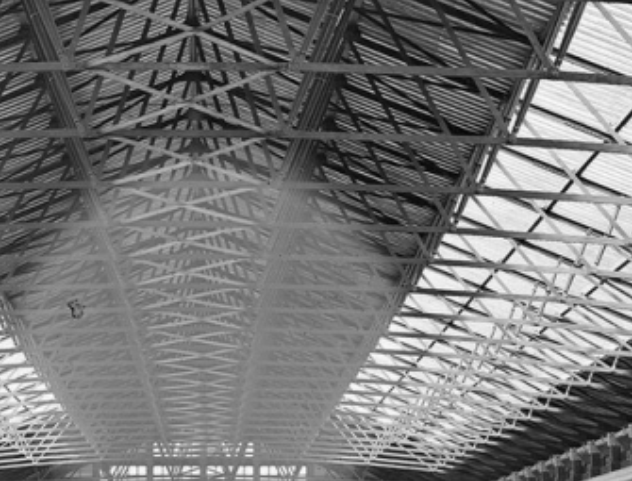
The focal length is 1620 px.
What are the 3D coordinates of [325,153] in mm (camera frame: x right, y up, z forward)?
(200, 1878, 35230)

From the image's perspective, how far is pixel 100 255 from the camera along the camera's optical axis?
1507 inches

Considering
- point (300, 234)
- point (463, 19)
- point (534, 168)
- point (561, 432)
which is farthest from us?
point (561, 432)

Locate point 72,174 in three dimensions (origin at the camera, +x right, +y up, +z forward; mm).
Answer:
(-5341, 1454, 35388)

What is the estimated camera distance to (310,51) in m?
27.3

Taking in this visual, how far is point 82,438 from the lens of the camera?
73164 mm

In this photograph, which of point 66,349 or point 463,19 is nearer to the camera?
point 463,19

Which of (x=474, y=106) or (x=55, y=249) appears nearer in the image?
(x=474, y=106)

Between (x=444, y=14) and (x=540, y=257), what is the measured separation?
13266mm

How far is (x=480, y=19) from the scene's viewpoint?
2573 cm

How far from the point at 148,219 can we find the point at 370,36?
11007mm

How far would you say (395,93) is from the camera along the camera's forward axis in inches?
1202

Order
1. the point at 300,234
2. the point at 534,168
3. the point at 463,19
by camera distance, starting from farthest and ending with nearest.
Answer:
the point at 300,234 → the point at 534,168 → the point at 463,19

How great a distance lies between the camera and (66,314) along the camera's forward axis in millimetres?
48650

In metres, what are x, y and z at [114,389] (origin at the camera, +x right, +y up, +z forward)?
(-7.77, -5.74, 61.90)

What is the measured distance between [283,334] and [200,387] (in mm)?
10662

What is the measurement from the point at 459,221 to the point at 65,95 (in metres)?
11.1

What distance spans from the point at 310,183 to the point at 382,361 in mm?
27663

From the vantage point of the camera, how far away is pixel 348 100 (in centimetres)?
3184

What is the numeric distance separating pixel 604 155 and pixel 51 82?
10154 millimetres

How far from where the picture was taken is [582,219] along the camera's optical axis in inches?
1333

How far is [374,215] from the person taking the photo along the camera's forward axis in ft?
127

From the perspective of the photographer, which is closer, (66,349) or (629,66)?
(629,66)
